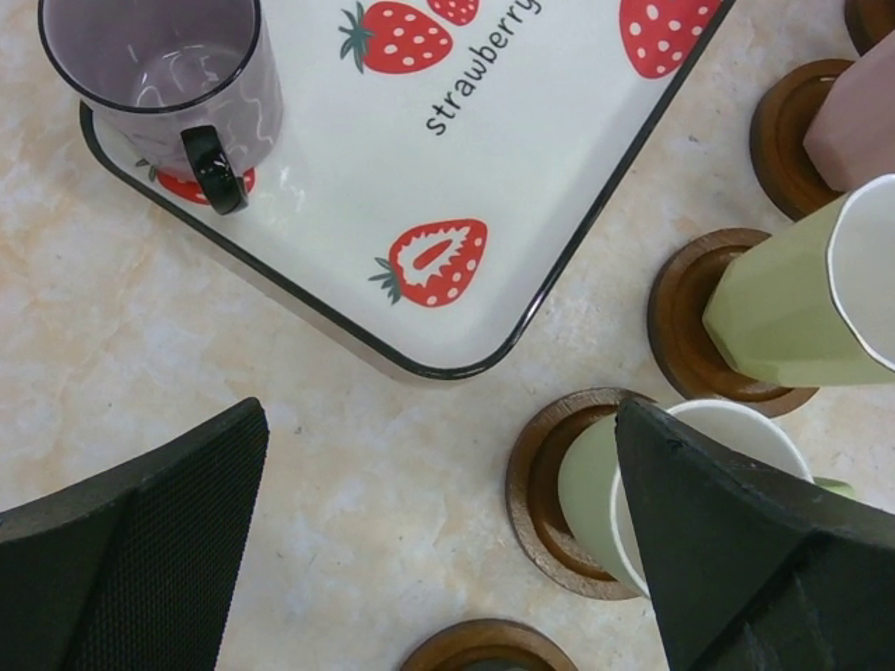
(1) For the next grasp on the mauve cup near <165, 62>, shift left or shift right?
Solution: Left
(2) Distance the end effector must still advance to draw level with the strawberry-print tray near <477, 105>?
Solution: ~24.6 centimeters
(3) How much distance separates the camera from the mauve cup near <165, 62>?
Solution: ~32.2 centimeters
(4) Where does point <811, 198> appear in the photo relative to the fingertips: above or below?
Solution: Above
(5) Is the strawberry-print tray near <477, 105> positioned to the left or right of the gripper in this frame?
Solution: Right
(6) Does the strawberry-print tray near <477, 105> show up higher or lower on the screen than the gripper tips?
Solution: Higher
